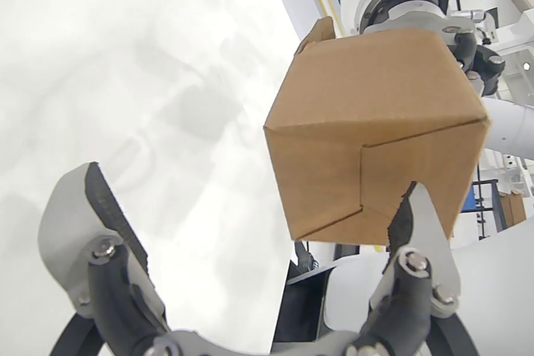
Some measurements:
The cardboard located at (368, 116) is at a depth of 4.0 inches.
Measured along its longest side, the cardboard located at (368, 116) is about 4.7 inches.
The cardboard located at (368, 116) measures 3.2 inches across.
